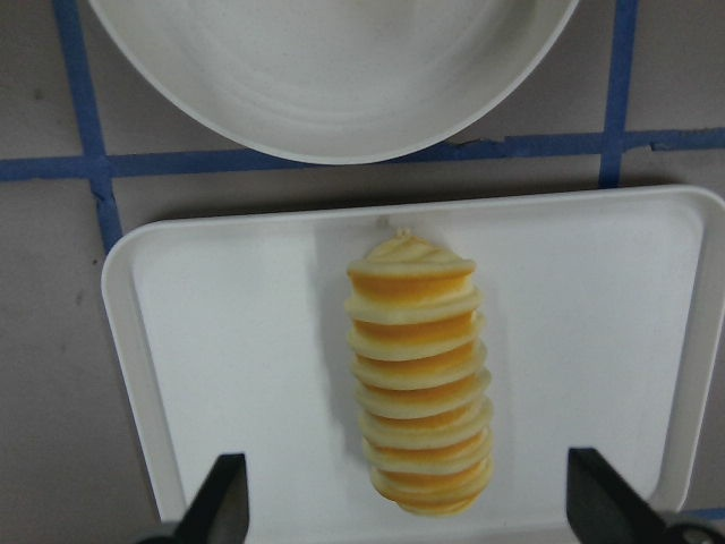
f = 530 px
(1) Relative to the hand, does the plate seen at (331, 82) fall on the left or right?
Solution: Going by the photo, left.
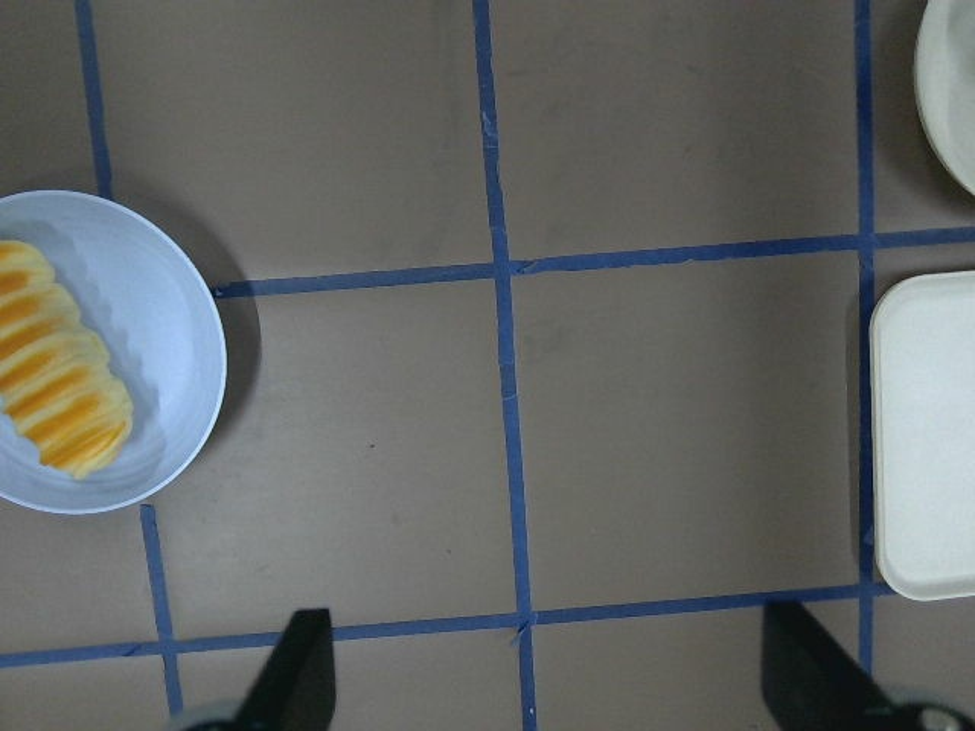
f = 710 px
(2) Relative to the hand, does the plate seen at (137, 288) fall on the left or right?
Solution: Going by the photo, left.
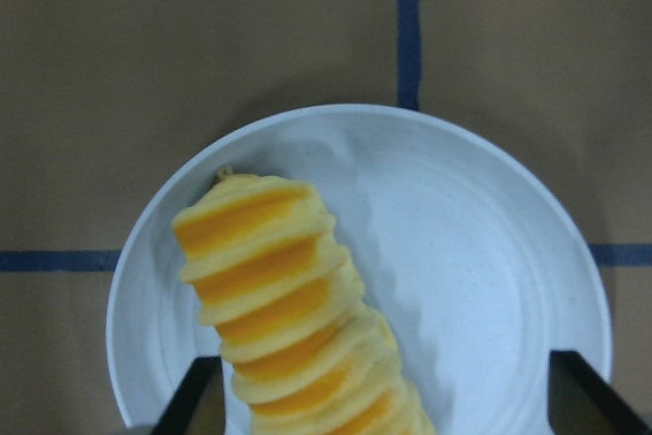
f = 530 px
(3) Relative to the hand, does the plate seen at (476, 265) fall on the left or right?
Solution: Going by the photo, right.
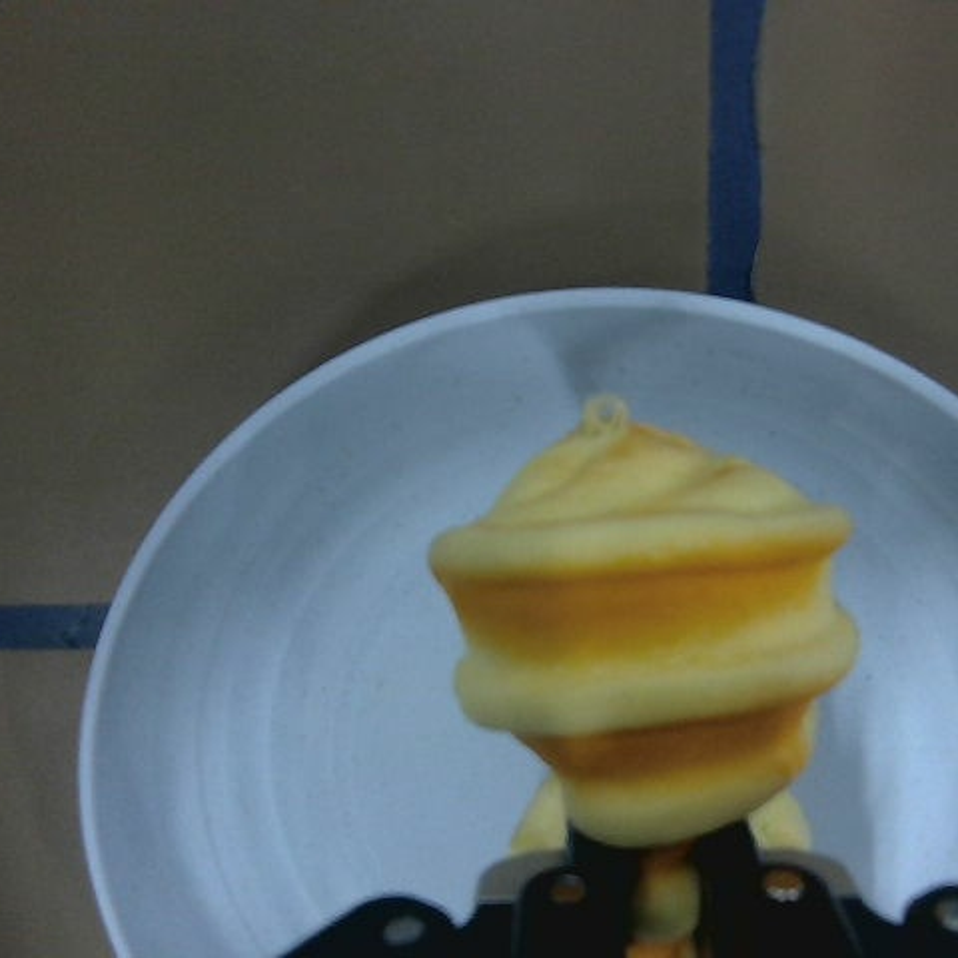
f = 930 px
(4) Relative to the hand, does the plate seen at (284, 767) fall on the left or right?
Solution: Going by the photo, left.
